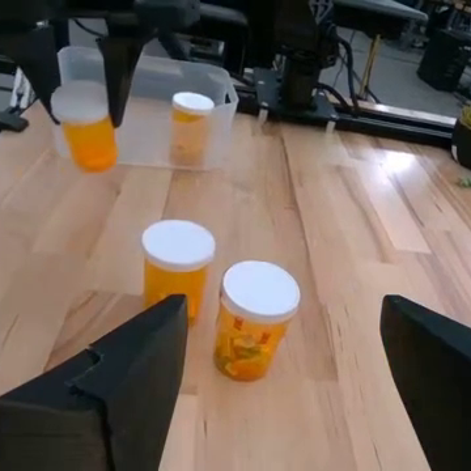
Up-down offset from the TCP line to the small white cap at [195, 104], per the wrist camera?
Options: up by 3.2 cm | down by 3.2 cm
up by 3.2 cm
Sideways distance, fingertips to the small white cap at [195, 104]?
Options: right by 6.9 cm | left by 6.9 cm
left by 6.9 cm
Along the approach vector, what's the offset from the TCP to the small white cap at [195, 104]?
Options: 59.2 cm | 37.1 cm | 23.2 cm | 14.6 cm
37.1 cm
